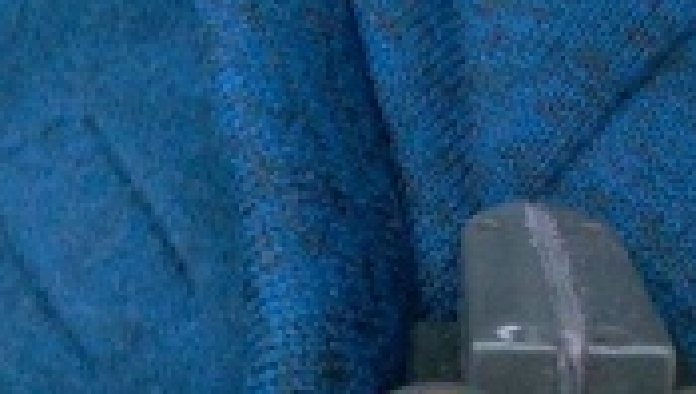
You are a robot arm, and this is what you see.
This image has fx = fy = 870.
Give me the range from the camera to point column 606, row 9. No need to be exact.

12 centimeters.

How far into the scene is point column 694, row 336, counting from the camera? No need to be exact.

9 centimeters.

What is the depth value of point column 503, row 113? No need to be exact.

11 centimeters.

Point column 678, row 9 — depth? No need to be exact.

11 centimeters.

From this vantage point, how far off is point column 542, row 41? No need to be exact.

12 centimeters.

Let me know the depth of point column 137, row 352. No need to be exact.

11 centimeters.

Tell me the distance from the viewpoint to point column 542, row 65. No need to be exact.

11 centimeters.

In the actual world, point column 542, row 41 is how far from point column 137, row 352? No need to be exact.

7 centimeters.

